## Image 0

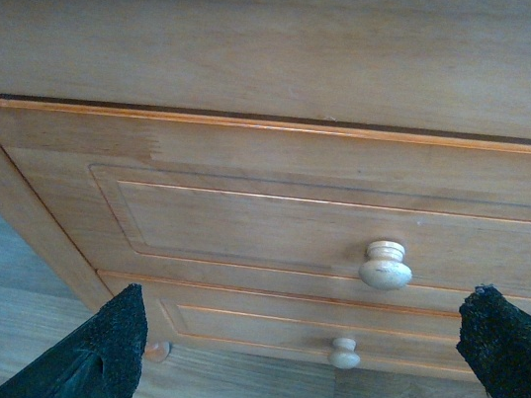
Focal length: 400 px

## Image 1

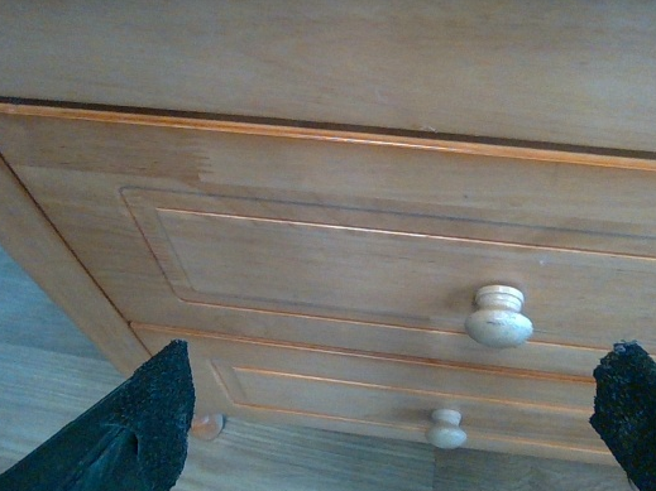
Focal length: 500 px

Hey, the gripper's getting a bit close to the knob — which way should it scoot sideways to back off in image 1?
Left.

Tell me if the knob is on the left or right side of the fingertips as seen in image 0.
Right.

